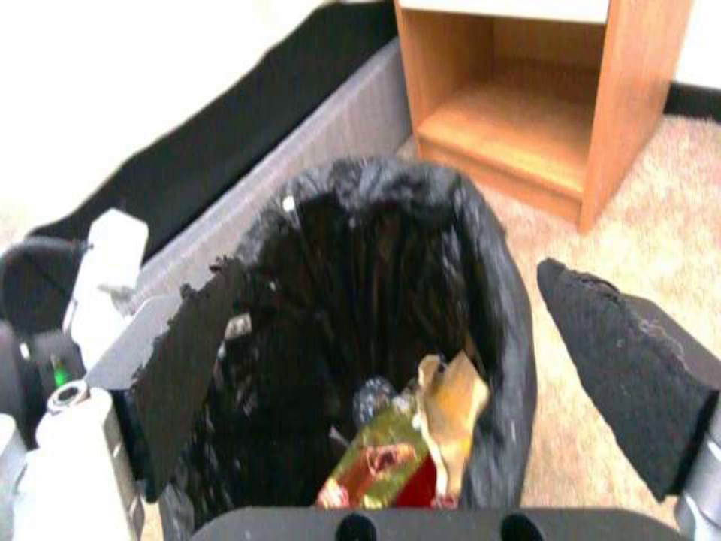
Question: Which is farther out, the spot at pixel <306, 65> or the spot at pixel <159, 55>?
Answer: The spot at pixel <306, 65>.

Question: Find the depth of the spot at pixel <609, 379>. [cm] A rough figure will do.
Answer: 9 centimetres.

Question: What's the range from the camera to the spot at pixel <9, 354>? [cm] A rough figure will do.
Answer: 20 centimetres.

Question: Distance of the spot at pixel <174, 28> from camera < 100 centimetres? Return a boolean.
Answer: True

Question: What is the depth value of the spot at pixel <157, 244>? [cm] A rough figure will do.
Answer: 62 centimetres.

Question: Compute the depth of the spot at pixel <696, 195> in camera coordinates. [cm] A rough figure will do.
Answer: 62 centimetres.

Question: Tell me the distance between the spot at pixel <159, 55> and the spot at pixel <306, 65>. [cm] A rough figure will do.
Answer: 29 centimetres.

